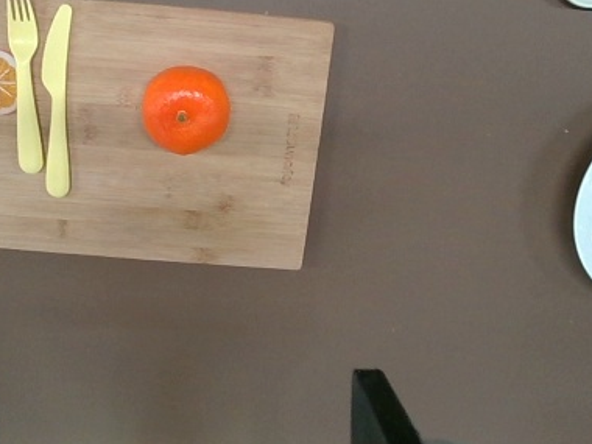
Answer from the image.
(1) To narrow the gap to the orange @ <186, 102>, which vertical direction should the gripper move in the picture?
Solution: up
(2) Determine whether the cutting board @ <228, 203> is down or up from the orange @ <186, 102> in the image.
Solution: down
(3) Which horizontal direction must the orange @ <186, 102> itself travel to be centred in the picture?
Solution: right
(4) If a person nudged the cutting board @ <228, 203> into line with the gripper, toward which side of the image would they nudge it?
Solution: left
